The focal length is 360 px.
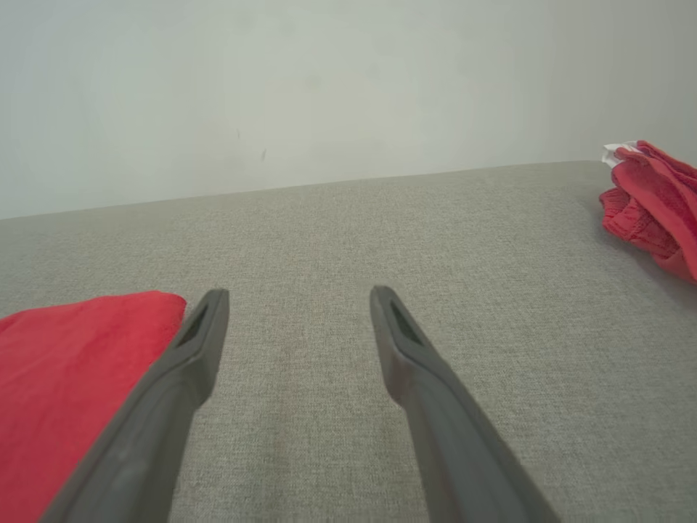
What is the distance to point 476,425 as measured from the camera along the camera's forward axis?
6.7 cm

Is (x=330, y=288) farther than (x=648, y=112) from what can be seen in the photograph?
No

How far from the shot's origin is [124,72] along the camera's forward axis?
52.8 centimetres

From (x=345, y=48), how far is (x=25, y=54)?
486mm

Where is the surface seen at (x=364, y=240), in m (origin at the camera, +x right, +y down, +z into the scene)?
(0.012, -0.017, 0.302)

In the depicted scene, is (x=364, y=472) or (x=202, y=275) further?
(x=202, y=275)

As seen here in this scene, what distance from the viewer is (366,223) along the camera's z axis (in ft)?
1.078

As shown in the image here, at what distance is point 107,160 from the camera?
588mm

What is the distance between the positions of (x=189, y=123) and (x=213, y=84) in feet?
0.242

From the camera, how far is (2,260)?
0.316m

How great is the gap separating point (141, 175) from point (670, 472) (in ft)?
2.348

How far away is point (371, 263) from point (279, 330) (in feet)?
0.300

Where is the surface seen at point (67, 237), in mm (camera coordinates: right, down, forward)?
(-301, -27, 354)

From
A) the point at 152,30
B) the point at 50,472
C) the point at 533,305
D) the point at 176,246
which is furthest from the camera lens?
the point at 152,30

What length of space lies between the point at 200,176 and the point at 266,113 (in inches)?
6.18

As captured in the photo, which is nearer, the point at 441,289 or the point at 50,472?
the point at 50,472

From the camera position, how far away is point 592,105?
1.904 ft

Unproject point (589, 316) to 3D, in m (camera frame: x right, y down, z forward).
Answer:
(0.142, 0.033, 0.222)

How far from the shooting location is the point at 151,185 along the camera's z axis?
612 mm

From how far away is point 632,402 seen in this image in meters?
0.176

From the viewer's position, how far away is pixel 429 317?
22.4 centimetres

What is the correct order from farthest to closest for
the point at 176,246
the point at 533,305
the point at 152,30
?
the point at 152,30, the point at 176,246, the point at 533,305

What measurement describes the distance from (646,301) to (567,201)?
0.144 m
